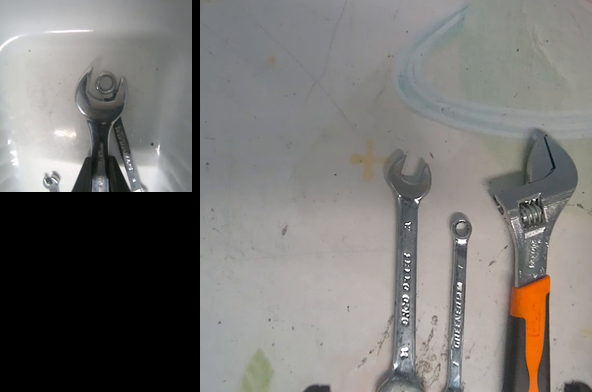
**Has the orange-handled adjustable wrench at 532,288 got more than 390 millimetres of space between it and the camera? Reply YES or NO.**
NO

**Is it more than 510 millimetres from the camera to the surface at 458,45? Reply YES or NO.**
NO

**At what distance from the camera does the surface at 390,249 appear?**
219 millimetres

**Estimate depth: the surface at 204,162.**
222 millimetres

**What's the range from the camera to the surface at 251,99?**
224 millimetres

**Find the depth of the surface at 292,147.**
222 millimetres

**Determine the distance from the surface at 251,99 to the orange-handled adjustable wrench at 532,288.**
201 millimetres

